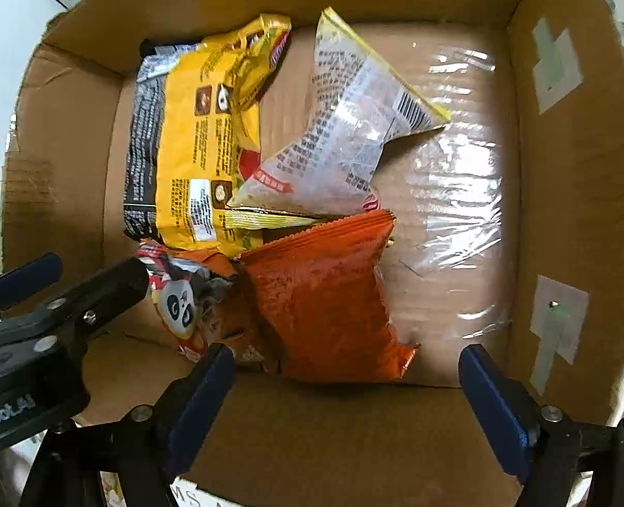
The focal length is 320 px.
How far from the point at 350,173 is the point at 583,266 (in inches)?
4.72

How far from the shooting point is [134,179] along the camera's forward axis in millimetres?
204

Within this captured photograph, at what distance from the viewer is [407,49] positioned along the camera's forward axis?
0.175m

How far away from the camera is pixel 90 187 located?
0.235 meters

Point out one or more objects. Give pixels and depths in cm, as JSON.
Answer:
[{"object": "orange bag", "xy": [327, 303], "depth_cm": 16.1}]

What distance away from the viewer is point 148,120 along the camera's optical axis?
0.628 ft

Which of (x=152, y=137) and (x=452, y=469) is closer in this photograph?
(x=452, y=469)

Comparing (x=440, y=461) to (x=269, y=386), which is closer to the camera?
(x=440, y=461)

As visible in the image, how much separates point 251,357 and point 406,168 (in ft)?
0.526

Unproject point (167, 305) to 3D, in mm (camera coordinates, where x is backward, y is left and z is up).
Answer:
(-184, 92, -32)

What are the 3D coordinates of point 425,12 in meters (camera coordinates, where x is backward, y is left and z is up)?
(-0.160, -0.071, 0.166)

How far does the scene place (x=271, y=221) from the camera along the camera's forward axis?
17.6 centimetres

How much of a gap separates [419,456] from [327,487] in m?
0.048

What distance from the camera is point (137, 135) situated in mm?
196

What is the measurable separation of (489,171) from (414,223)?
5.9cm

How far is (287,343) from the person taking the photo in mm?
174

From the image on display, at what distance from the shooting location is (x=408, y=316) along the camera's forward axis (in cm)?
19.2

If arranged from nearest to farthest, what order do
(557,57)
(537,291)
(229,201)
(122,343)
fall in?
(557,57) → (537,291) → (229,201) → (122,343)
